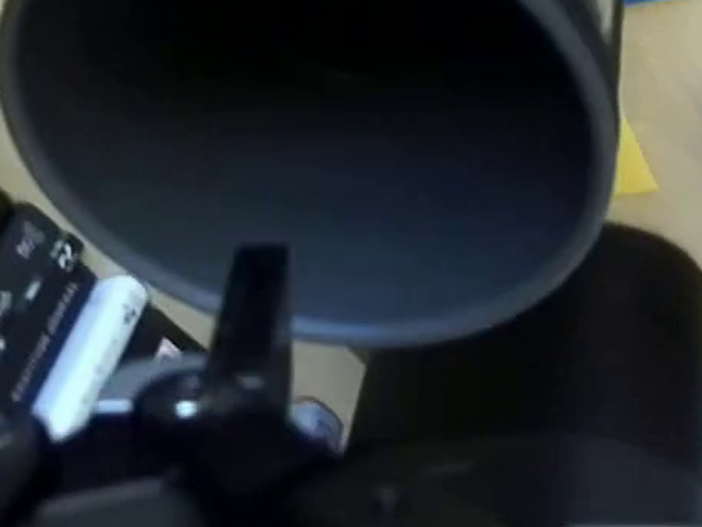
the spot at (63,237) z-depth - 17.6 inches
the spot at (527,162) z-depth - 8.3 inches
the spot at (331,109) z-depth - 9.8 inches
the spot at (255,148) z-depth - 9.3 inches
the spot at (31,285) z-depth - 16.9 inches
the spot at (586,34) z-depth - 6.3 inches
